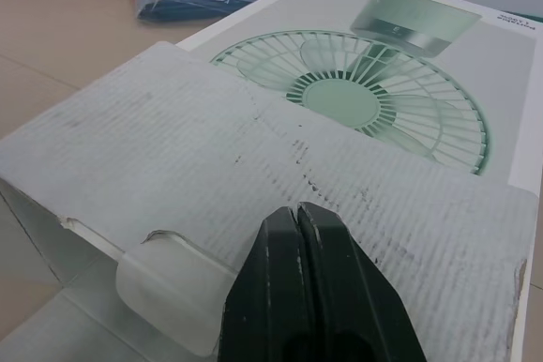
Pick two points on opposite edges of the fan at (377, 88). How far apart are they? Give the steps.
Actual size: about 10.5 cm
Opposite edges: (259, 36), (487, 138)
Size in pixels = sqrt((487 - 259)^2 + (138 - 36)^2) = 250 px
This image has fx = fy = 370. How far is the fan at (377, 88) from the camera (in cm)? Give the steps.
Depth = focal length * actual size / size in pixels = 370 * 10.5 / 250 = 15.5 cm
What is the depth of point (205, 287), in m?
0.087
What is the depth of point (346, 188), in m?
0.112
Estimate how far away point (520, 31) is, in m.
0.191
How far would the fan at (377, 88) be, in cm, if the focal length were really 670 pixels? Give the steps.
Depth = focal length * actual size / size in pixels = 670 * 10.5 / 250 = 28.1 cm
